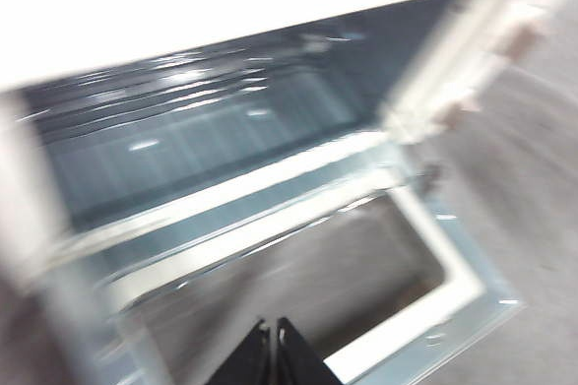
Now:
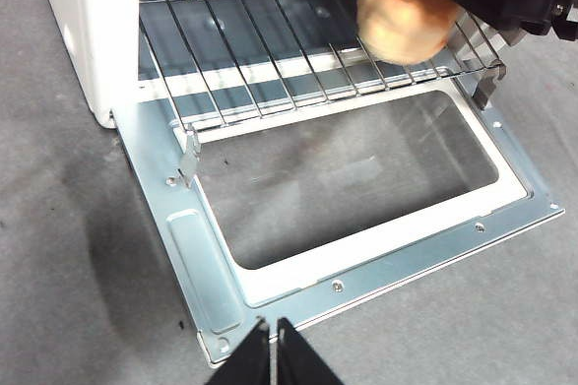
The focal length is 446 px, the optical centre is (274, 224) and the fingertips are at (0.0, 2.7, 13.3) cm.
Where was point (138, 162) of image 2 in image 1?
[67, 336]
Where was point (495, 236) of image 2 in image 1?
[453, 348]
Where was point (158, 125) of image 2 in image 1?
[85, 288]
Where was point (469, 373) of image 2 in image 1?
out of view
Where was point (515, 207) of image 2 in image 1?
[470, 310]
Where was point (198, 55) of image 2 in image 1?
[127, 194]
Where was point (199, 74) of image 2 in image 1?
[126, 220]
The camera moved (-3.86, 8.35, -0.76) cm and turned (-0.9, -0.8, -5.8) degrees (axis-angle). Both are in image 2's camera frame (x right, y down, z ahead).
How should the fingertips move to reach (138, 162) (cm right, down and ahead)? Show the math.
In image 1: (67, 336)
Lens distortion: small
With the camera's turn undone = (67, 336) rotated by (0.9, 0.8, 5.8) degrees = (65, 307)
Shift in y = 307 - 162 = 145 px
Pixels from centre = 307 - 224 = 83 px
Depth = (focal length × move down - pixels from centre × move ahead) / shift = (446 × 8.35 - 83 × (-0.76)) / 145 = (3724.1 - (-63.08)) / 145 = 3787.18 / 145 = 26.1 cm
Right of the camera = (x - centre x) × depth / focal length = (138 - 274) × 26.1 / 446 = -8.0 cm
Down from the camera = (y - centre y) × depth / focal length = (162 - 224) × 26.1 / 446 = -3.6 cm
Offset = (right, down, depth) - fingertips = (-8.0, -3.6, 26.1) - (0.0, 2.7, 13.3) = (-8.0, -6.3, 12.8) cm
Between the fingers? no
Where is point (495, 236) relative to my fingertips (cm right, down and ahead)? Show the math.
In image 1: (453, 348)
Lens distortion: small
With the camera's turn undone = (453, 348) rotated by (0.9, 0.8, 5.8) degrees = (446, 359)
Shift in y = 359 - 236 = 123 px
Pixels from centre = 359 - 224 = 135 px
Depth = (focal length × move down - pixels from centre × move ahead) / shift = (446 × 8.35 - 135 × (-0.76)) / 123 = (3724.1 - (-102.6)) / 123 = 3826.7 / 123 = 31.1 cm
Right of the camera = (x - centre x) × depth / focal length = (495 - 274) × 31.1 / 446 = 15.4 cm
Down from the camera = (y - centre y) × depth / focal length = (236 - 224) × 31.1 / 446 = 0.8 cm
Offset = (right, down, depth) - fingertips = (15.4, 0.8, 31.1) - (0.0, 2.7, 13.3) = (15.4, -1.9, 17.8) cm
Between the fingers? no
